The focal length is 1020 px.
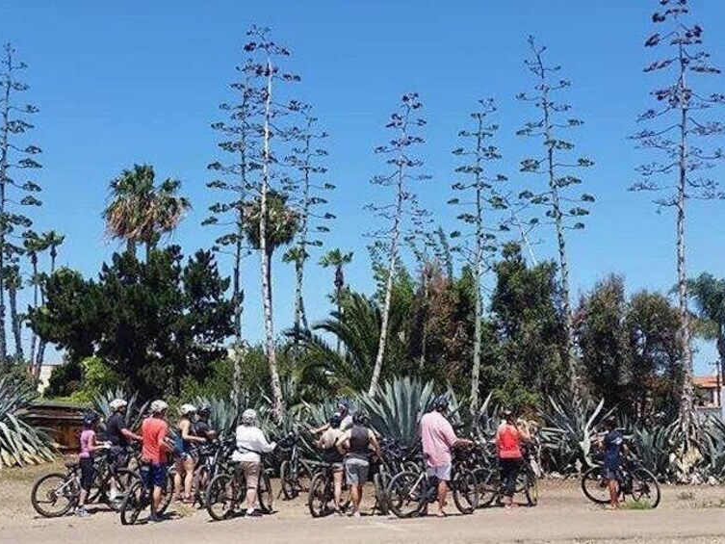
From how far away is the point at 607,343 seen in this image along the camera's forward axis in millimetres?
30679

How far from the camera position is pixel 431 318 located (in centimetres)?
3276

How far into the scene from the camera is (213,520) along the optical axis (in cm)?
1424

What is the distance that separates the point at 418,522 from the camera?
1422 cm

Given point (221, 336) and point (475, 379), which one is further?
point (221, 336)

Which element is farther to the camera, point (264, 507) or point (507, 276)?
point (507, 276)

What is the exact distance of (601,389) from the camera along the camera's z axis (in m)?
30.9

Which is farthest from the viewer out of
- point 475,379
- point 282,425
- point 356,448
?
point 475,379

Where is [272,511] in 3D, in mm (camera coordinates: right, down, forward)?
(-1371, 3672, 15563)

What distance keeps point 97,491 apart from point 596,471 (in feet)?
31.1

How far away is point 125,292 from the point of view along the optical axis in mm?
36581

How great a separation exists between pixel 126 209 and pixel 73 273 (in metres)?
6.98

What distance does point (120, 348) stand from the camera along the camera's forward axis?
3695 centimetres

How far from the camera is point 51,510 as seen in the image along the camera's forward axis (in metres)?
15.1

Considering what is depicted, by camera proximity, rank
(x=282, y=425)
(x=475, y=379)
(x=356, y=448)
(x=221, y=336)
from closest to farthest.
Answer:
(x=356, y=448) < (x=282, y=425) < (x=475, y=379) < (x=221, y=336)

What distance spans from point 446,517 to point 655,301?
57.8 feet

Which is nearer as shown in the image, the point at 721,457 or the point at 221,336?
the point at 721,457

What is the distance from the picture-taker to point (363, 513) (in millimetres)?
15227

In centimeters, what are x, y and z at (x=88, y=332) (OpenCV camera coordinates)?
(-1021, 226, 3779)

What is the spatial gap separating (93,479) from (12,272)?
25.7 m

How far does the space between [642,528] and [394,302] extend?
19826 mm

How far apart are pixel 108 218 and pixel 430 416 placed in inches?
1380

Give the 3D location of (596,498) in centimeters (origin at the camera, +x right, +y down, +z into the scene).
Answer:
(411, 398, 1790)
